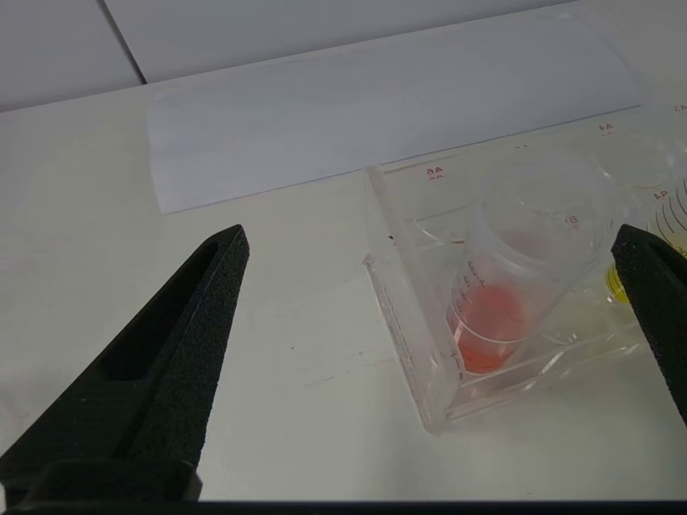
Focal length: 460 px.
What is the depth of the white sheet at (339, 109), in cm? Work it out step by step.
Actual size ≈ 30.8 cm
Opposite edges: (149, 152), (610, 48)
Size in the image = √((610 - 149)² + (152 - 48)²) = 473 px
Depth = focal length × actual size / size in the image = 460 × 30.8 / 473 = 30.0 cm
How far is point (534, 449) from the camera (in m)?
0.188
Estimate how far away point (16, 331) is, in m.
0.211
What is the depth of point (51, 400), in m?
0.195
